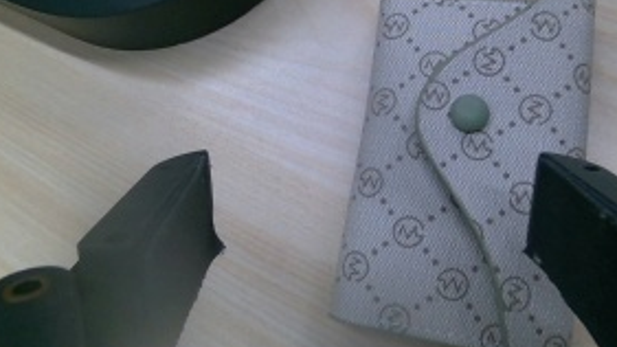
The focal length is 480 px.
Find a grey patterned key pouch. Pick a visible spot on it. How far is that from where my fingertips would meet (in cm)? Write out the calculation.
Where the fingertips would meet: at (366, 179), depth ≈ 11.2 cm
Grey patterned key pouch: at (481, 58), depth ≈ 13.3 cm
Forward = object depth − fingertip depth = 13.3 − 11.2 = 2.1 cm
Right of the fingertips ≈ 3.4 cm
Down from the fingertips ≈ -3.2 cm
Distance = √(forward² + right² + down²) = √(2.1² + 3.4² + (-3.2)²) = 5.1 cm
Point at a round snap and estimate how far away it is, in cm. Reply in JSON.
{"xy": [470, 113], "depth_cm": 12.8}
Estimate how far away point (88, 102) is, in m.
0.187
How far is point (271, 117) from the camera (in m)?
0.170
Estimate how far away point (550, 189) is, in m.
0.084
